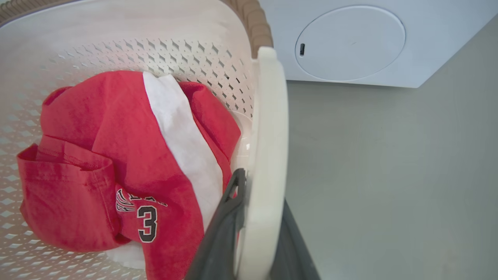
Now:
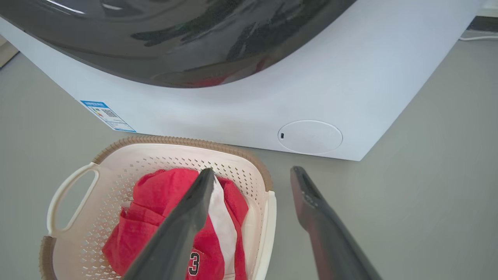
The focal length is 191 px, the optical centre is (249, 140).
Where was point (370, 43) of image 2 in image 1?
out of view
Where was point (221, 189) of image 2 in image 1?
[186, 100]
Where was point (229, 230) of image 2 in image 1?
[207, 165]
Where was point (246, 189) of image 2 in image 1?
[233, 99]
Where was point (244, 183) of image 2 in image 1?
[227, 86]
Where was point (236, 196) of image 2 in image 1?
[218, 113]
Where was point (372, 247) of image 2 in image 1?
[448, 181]
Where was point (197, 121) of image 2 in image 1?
out of view
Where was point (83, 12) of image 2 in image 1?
out of view
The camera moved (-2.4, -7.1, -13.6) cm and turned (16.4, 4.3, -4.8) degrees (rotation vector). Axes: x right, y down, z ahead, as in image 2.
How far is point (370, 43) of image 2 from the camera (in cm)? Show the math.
In image 1: out of view, so can't triangulate
Depth by eye ≈ 16.1 cm
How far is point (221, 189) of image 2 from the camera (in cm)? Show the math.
In image 1: (186, 100)
Lens distortion: small
With the camera's turn undone = (186, 100) rotated by (-16.4, -4.3, 4.8) degrees = (173, 149)
Parallax in x = 173 - 221 = -48 px
Pixels from centre = 173 - 249 = -76 px
Depth = (focal length * move right - pixels from centre * move ahead) / parallax = (191 * (-2.4) - (-76) * (-13.6)) / (-48) = (-458.4 - 1033.6) / (-48) = -1492 / (-48) = 31.1 cm
